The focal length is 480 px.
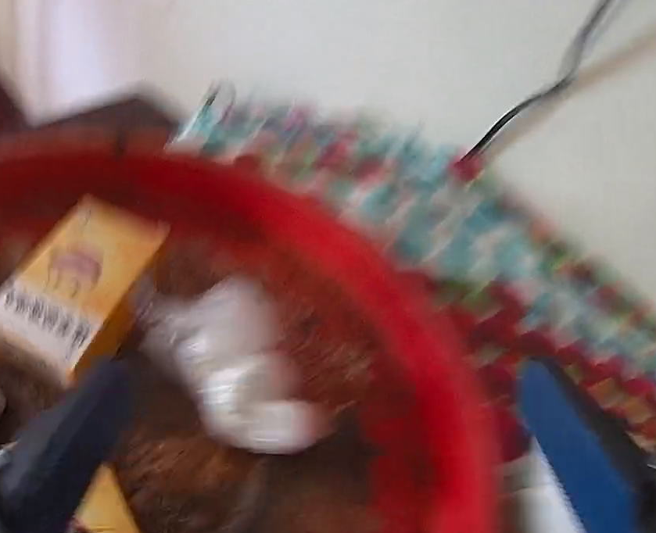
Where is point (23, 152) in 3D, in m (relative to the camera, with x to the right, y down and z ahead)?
(-0.172, -0.060, 0.227)

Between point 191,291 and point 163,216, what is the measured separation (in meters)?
0.056

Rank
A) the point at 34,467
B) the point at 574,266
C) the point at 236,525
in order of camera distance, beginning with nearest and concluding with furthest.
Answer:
the point at 34,467 → the point at 236,525 → the point at 574,266

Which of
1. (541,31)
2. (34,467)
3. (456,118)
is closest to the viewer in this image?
(34,467)

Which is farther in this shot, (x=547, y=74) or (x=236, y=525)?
(x=547, y=74)

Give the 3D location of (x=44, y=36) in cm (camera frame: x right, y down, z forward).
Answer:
(-65.0, -51.0, 86.6)

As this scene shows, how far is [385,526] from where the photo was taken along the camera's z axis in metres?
0.178

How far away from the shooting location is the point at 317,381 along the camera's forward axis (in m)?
0.220

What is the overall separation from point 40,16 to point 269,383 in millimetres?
1107

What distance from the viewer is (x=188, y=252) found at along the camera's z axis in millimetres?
253

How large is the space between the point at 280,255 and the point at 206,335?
0.317 ft

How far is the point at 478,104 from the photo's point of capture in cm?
36.5

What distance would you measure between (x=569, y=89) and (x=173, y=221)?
0.962 ft

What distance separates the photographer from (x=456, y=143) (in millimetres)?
394

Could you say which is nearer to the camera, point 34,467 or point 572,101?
point 34,467

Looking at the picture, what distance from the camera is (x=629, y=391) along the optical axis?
0.262 metres

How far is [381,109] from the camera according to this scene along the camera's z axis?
42.6 cm

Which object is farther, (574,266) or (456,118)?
(456,118)

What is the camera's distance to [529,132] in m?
0.348

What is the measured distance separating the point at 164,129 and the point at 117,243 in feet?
1.390

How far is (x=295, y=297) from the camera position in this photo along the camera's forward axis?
251 mm

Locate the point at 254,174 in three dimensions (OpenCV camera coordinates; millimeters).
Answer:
(-41, -51, 264)

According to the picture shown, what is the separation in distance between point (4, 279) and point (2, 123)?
130.7cm
